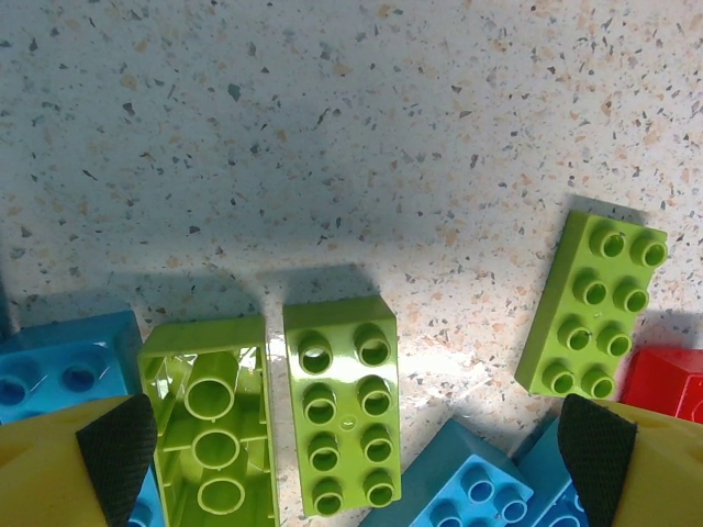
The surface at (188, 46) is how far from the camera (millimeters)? 111 millimetres.
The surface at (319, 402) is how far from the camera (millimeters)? 122 millimetres.
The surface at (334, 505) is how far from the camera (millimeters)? 130 millimetres.
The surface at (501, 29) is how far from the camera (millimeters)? 123 millimetres.
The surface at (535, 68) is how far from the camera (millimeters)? 128 millimetres.
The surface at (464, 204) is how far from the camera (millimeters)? 135 millimetres.
